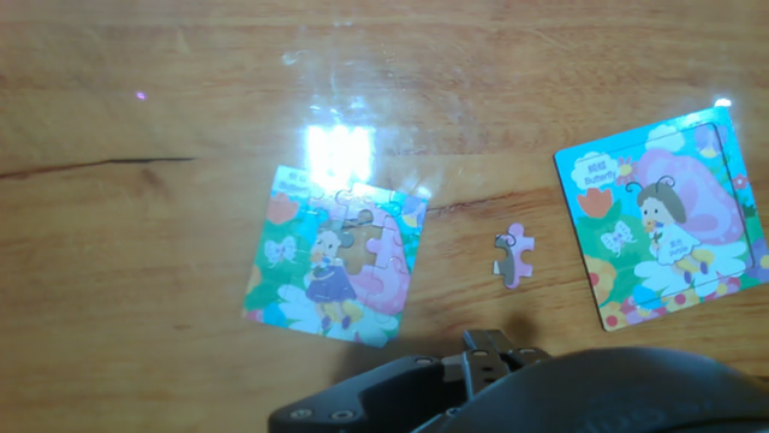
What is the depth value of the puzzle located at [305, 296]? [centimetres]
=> 41.9
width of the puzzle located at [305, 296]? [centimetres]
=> 11.8
